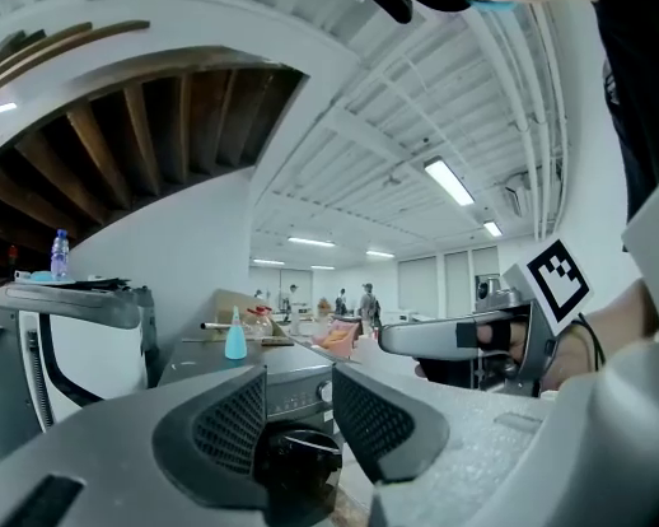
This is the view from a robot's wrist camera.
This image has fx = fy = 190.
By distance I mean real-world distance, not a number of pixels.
Calculate the distance from the point at 328,181 to the point at 395,273. No need to be exact. Spell it out.
Three hundred forty-seven centimetres.
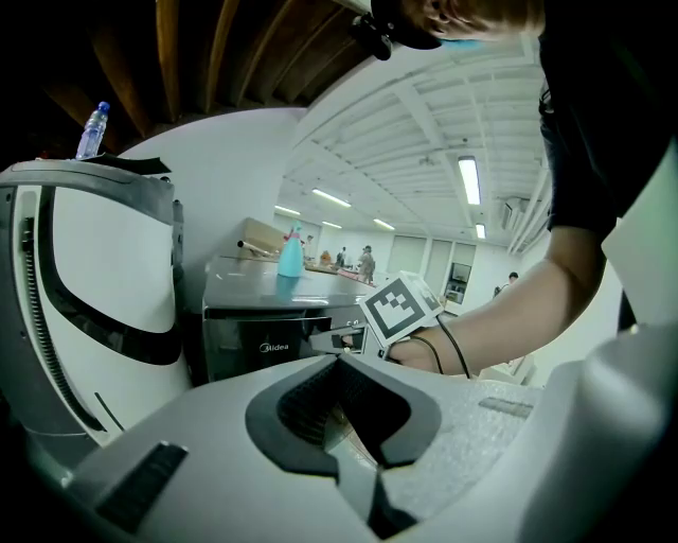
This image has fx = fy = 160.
Calculate the distance from the point at 342,204 to the point at 293,157. No need to be exact. Spell it out.
One hundred eighty-nine centimetres.
